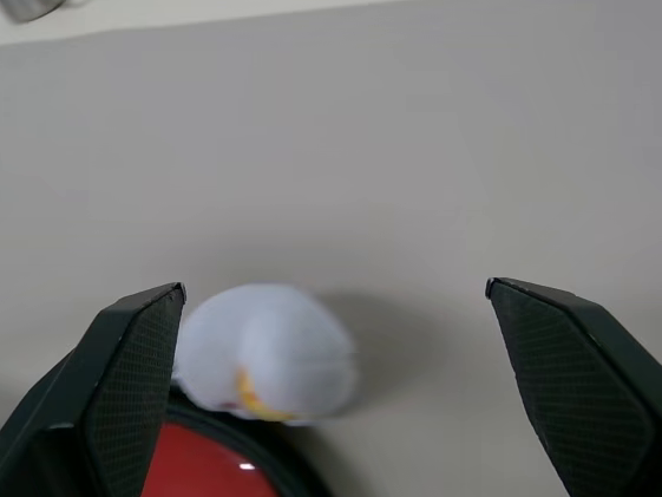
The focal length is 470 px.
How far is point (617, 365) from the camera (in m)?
0.066
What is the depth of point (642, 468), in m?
0.061
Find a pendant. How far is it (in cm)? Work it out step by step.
Pixel: (263, 353)
Edges: (260, 419), (277, 283)
Apparent size = √((277 - 260)² + (419 - 283)²) = 137 px
Real size ≈ 5.1 cm
Depth = focal length · real size / apparent size = 470 · 5.1 / 137 = 17.5 cm
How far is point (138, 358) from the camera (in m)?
0.077
